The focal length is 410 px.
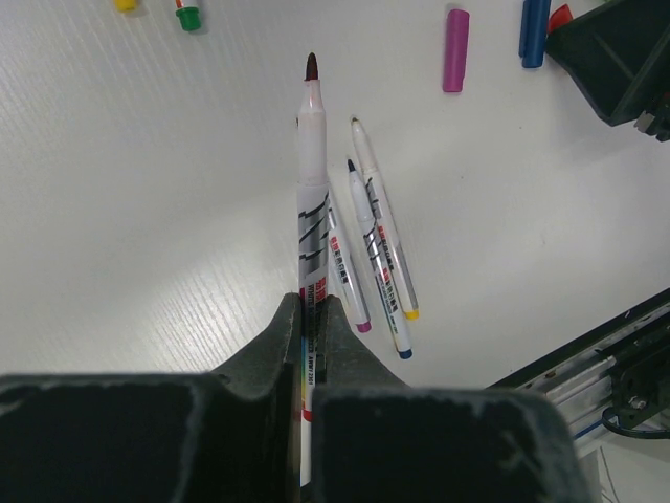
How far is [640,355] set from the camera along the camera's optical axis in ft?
1.15

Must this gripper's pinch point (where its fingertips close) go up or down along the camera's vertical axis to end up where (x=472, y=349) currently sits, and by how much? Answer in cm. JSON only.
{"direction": "down", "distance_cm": 5.1}

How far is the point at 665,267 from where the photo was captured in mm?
341

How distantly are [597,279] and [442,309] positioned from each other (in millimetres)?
140

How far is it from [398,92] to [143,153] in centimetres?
14.0

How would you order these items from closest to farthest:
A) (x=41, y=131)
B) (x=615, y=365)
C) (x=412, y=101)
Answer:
(x=41, y=131), (x=412, y=101), (x=615, y=365)

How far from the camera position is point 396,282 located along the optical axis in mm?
256

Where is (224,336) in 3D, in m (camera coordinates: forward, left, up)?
(0.236, 0.063, -0.048)

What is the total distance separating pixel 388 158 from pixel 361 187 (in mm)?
25

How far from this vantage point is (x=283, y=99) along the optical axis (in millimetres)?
213

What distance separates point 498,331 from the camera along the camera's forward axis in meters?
0.30

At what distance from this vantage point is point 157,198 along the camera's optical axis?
206 millimetres

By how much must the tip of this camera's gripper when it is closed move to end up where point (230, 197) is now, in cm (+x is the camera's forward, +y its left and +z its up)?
(6.8, 5.6, 4.9)

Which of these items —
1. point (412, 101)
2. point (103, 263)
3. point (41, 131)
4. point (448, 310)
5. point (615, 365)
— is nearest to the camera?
point (41, 131)

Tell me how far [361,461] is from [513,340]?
0.31 metres

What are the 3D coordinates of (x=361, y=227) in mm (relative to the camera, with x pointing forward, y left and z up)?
(242, -16, 15)

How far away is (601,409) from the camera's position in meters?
0.36

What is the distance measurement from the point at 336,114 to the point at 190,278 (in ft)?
0.39

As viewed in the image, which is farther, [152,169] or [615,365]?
[615,365]

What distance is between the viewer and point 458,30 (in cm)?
22.4

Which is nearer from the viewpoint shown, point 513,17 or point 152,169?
point 152,169

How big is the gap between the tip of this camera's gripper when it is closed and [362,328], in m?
0.11

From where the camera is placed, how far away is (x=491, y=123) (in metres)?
0.25

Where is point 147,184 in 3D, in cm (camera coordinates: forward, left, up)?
(20.3, 9.3, 3.5)

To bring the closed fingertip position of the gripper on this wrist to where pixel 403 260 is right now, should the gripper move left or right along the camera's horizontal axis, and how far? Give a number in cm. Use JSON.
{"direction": "right", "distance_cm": 4.2}

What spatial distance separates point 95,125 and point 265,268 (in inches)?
4.29

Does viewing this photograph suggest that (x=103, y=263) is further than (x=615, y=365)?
No
